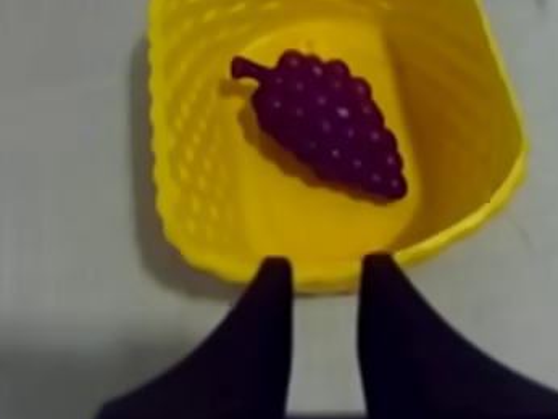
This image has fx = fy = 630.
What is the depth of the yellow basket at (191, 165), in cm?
34.2
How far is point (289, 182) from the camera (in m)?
0.427
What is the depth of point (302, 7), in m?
0.460
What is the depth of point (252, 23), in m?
0.457
